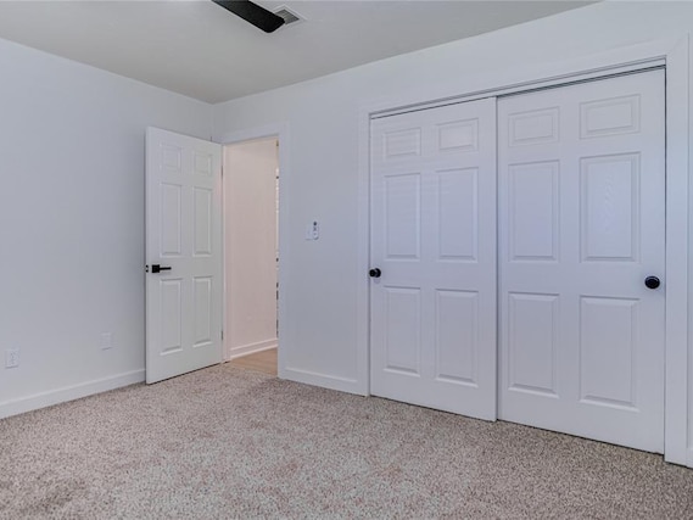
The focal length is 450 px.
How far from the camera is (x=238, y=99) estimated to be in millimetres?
3902

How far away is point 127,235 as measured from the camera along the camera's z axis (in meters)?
3.47

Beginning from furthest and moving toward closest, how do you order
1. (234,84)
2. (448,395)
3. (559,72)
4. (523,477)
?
(234,84) > (448,395) > (559,72) > (523,477)

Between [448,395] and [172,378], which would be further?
[172,378]

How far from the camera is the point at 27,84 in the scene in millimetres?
2923

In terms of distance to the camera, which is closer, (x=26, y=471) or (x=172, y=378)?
(x=26, y=471)

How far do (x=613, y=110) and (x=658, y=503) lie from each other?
1.85 m

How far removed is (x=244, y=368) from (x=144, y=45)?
2.54 meters

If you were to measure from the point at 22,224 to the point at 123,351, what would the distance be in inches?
44.5

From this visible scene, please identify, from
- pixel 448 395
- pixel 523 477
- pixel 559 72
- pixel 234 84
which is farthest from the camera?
pixel 234 84

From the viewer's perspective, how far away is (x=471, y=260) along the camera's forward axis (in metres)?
2.74

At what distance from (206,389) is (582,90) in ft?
10.2

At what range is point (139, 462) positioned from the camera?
2189mm

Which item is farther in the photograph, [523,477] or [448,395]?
[448,395]

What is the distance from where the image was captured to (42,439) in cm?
248

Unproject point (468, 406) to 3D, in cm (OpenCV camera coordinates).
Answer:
(75, 90, 275)

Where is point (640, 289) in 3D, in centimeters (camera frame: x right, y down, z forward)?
(148, 15, 223)

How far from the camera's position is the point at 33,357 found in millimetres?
2959

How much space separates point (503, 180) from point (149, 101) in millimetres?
2775

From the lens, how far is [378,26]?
2.57 meters

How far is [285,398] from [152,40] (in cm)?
244

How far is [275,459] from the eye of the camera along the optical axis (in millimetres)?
2202

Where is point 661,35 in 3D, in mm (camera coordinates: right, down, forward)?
(1534, -1089, 2136)
